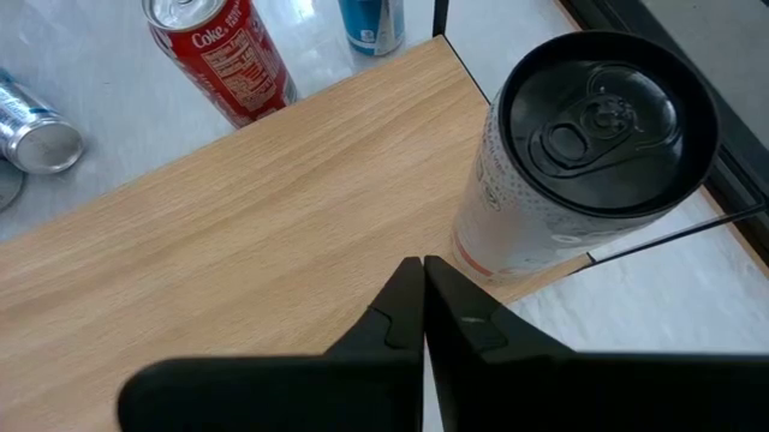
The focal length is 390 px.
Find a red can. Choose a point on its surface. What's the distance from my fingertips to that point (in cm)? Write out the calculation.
Where the fingertips would meet: at (422, 282), depth ~ 10.9 cm
Red can: at (209, 31), depth ~ 22.3 cm
Forward = object depth - fingertip depth = 22.3 - 10.9 = 11.4 cm
Right of the fingertips ~ -11.1 cm
Down from the fingertips ~ -12.5 cm
Straight-line distance = sqrt(forward**2 + right**2 + down**2) = sqrt(11.4**2 + (-11.1)**2 + (-12.5)**2) = 20.2 cm
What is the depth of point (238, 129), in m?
0.32
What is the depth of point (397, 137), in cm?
27.6
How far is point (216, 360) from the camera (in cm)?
3.6
